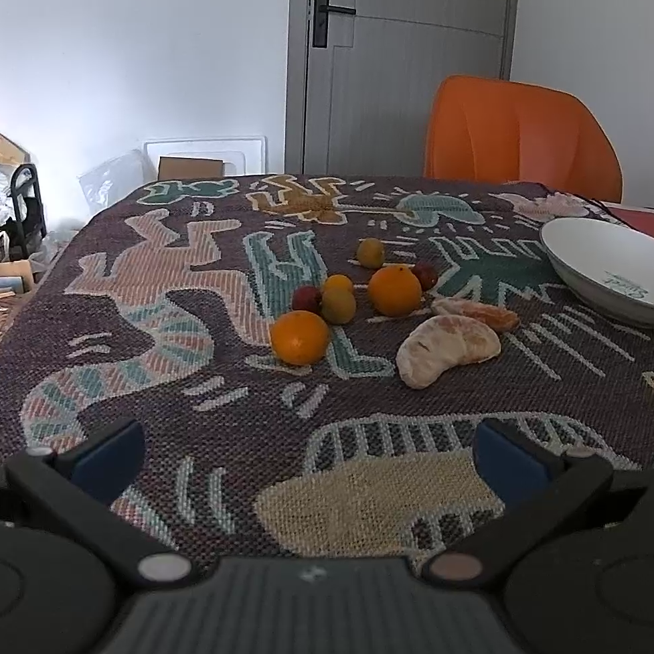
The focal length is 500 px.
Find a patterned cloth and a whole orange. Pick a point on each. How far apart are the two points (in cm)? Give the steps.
Patterned cloth: at (148, 323), depth: about 36.0 cm
Whole orange: at (393, 287), depth: about 37.4 cm
Gap in the image plane: about 18.6 cm
Depth gap = 37.4 - 36.0 = 1.4 cm
Total distance = sqrt(gap in the image plane^2 + depth gap^2) = sqrt(18.6^2 + 1.4^2) = 18.7 cm
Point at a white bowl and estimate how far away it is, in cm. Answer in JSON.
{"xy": [638, 281], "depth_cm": 45.1}
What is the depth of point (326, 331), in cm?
32.4
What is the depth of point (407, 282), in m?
0.38
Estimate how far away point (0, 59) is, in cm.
148.8
